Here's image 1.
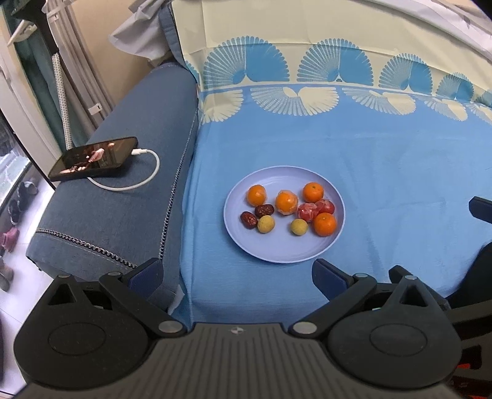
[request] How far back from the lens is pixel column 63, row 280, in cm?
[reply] Approximately 7.4 centimetres
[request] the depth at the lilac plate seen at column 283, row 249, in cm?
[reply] Approximately 34.4 centimetres
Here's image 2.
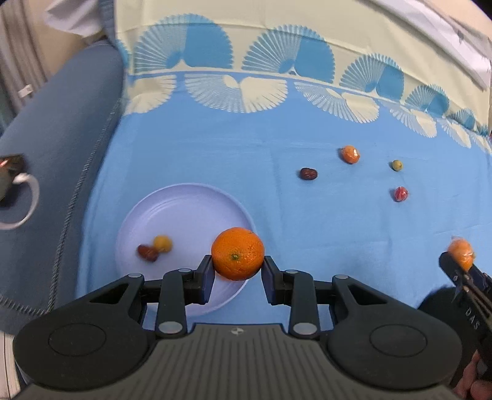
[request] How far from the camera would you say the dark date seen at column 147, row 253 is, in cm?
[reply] Approximately 29.4 centimetres
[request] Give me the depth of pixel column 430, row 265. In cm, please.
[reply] Approximately 31.6 centimetres
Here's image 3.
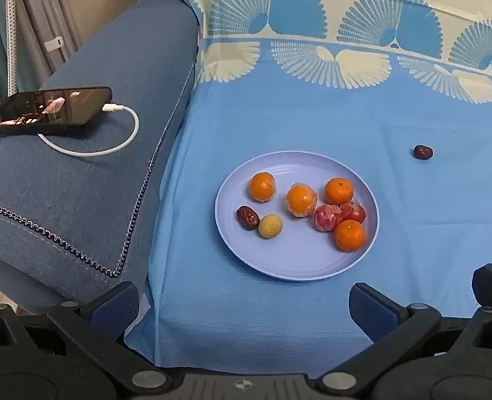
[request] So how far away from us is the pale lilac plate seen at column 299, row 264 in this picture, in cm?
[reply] Approximately 35.9 centimetres
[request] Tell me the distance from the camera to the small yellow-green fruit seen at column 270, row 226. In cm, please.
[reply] Approximately 37.2 centimetres
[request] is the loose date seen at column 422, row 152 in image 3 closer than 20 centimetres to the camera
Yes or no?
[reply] No
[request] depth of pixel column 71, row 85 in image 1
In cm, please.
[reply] Approximately 56.6 centimetres
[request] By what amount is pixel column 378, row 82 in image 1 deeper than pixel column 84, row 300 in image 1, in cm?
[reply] Approximately 54.0 centimetres
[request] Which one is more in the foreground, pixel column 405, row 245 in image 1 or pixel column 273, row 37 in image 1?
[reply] Pixel column 405, row 245 in image 1
